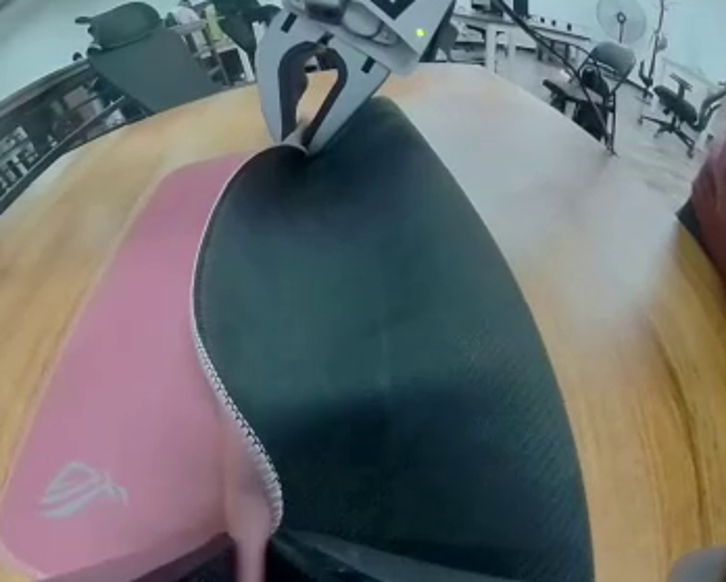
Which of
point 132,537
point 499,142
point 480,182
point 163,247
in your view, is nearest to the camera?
point 132,537

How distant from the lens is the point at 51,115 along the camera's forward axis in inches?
103.95

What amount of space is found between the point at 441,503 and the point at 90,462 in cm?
16.2

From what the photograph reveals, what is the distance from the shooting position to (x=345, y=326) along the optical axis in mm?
148

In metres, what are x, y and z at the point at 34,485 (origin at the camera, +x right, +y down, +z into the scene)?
(-0.164, 0.093, 0.081)

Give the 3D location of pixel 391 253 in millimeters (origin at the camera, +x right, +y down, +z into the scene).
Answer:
(15, -20, 178)

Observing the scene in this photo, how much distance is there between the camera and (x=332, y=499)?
101 mm

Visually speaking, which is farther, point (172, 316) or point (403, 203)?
point (403, 203)

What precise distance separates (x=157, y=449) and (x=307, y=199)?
172 mm

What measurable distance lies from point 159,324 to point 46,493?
117mm

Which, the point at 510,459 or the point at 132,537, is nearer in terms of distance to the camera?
the point at 132,537

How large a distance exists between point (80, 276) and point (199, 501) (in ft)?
0.770

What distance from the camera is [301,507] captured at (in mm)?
97

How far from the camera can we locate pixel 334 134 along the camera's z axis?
0.880 feet

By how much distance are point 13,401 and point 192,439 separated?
6.20 inches

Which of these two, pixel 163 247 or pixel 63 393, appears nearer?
pixel 63 393

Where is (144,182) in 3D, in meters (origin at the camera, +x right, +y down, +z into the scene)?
(-0.241, -0.145, 0.320)

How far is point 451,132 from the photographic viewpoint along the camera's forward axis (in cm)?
33.8

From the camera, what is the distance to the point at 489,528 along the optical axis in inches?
4.11

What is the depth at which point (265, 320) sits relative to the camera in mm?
142

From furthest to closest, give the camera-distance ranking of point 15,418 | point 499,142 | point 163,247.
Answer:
point 499,142 → point 163,247 → point 15,418

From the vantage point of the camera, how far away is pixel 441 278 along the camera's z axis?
17.0 centimetres

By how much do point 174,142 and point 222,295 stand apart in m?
0.406
